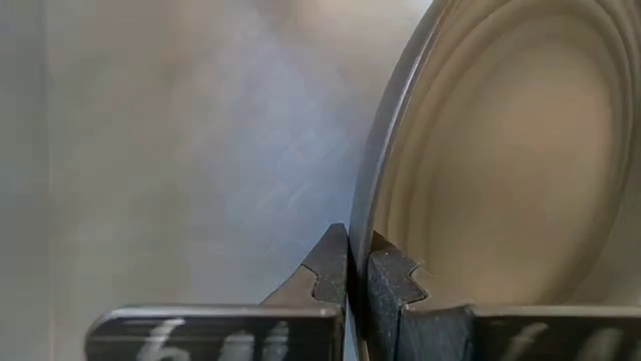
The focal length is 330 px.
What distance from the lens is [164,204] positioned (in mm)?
112

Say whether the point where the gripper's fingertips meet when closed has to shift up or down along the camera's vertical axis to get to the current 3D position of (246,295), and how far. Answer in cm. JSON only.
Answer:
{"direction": "down", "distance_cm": 2.6}

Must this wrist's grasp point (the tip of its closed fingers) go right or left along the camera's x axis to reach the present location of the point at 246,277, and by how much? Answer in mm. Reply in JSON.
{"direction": "left", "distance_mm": 40}

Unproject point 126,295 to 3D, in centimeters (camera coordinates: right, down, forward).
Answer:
(-6.6, 3.7, 10.7)

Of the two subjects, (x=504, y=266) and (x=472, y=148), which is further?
(x=504, y=266)

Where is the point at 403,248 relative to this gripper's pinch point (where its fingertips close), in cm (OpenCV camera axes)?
(1.9, 0.4, 0.8)

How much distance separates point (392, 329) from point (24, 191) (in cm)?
10.2

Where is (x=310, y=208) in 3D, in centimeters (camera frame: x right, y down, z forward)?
(-0.5, 1.1, 14.2)

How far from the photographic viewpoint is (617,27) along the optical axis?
137 mm

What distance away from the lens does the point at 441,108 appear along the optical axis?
0.363ft

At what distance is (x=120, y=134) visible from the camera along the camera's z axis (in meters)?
0.104

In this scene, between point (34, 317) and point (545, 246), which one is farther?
point (545, 246)

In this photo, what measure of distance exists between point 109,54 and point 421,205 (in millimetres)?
115

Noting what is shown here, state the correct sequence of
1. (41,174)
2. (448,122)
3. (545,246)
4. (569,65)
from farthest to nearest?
(545,246) > (569,65) > (448,122) > (41,174)

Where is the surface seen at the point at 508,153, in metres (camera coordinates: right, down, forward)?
(0.077, -0.012, 0.134)

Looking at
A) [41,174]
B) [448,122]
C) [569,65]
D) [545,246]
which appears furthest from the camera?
[545,246]

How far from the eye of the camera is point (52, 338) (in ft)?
0.313

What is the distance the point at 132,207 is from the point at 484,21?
0.132 metres

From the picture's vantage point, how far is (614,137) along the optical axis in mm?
160

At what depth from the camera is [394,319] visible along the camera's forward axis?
0.062 metres

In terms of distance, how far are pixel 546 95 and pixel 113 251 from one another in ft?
0.573

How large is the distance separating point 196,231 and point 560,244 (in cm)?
17.2

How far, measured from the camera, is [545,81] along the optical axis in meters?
0.132

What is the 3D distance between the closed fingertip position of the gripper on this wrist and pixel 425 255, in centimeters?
3.4

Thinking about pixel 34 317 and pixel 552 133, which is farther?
pixel 552 133

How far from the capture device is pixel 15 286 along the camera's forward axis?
0.089 m

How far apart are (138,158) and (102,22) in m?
0.043
